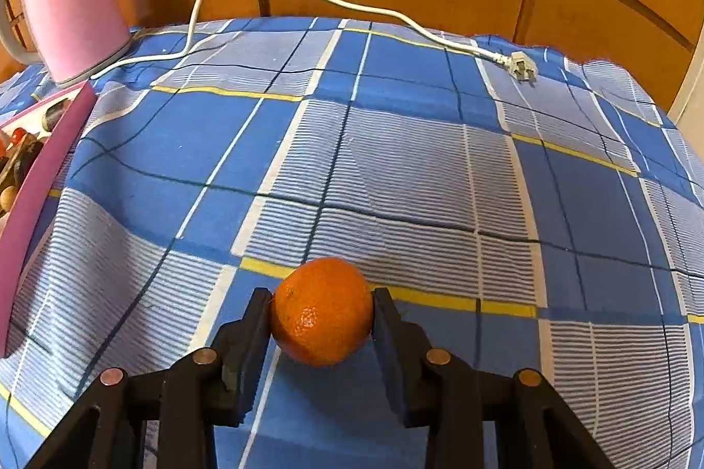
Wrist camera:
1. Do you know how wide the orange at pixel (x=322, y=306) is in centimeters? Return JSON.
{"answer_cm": 3.8}
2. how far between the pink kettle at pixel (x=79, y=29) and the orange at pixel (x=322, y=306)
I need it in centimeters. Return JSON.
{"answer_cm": 46.2}
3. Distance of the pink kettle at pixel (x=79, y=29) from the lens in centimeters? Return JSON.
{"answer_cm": 28.1}
